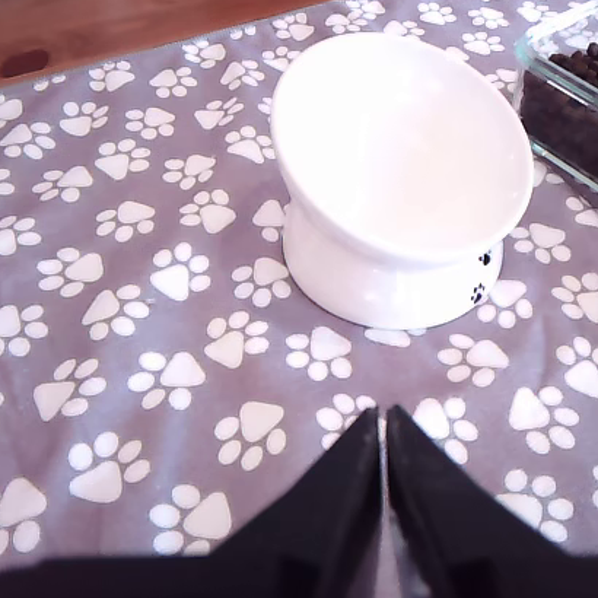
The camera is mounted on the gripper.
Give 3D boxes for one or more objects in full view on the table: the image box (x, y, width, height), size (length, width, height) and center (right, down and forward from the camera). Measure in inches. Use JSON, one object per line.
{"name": "white pet bowl", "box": [271, 34, 261, 296], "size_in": [4.9, 4.7, 3.4], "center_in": [2.0, -2.3, 12.8]}

